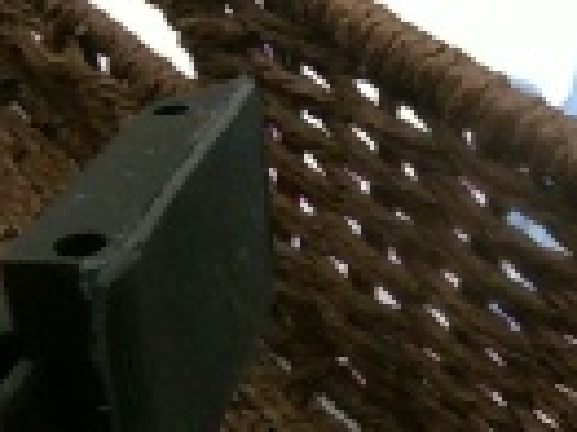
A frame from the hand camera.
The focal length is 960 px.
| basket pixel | 517,116 |
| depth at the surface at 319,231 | 19.9 centimetres |
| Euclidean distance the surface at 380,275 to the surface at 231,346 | 8.5 centimetres |
